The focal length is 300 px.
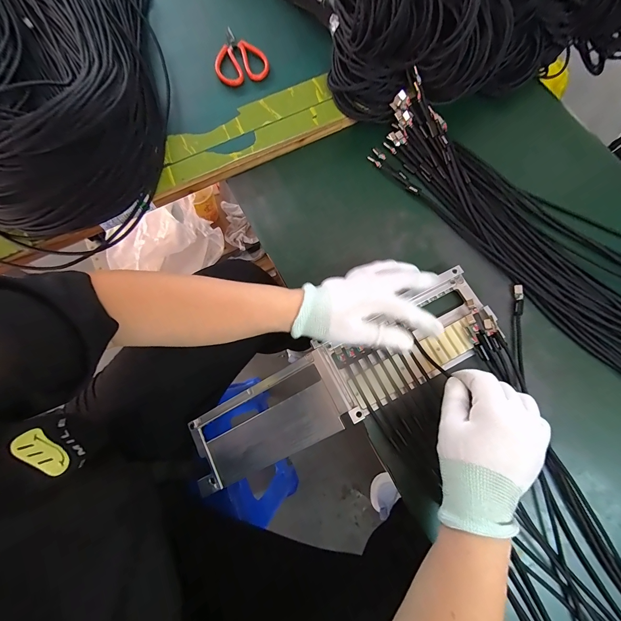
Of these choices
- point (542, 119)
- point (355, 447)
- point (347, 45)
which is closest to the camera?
point (347, 45)

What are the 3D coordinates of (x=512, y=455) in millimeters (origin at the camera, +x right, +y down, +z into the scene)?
(161, 116, 239)

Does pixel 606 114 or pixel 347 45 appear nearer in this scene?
pixel 347 45

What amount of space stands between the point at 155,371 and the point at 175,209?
537 mm

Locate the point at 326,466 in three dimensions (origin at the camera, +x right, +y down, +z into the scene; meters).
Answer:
(0.060, 0.571, 1.092)

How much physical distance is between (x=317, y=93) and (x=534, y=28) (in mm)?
308

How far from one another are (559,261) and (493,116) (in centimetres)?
28.2

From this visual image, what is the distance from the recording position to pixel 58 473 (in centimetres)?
21.7

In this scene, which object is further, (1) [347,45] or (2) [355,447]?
(2) [355,447]

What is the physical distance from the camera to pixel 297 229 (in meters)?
0.392

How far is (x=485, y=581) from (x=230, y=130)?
54.0 centimetres

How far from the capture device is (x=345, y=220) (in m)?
0.393

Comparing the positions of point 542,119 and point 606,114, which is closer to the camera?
point 542,119

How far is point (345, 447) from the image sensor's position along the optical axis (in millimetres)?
1089

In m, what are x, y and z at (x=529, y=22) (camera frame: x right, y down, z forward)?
(0.294, -0.387, 0.401)

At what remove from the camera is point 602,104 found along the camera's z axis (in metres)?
1.745

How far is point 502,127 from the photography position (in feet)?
1.636

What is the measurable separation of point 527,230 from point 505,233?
0.032m

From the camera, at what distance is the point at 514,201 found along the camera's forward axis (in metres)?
0.407

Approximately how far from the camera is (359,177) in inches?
16.20

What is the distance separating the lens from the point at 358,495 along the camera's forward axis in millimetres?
1023

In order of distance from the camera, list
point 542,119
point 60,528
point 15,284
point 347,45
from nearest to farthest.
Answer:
point 60,528, point 15,284, point 347,45, point 542,119

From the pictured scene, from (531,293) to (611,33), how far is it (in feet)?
1.570
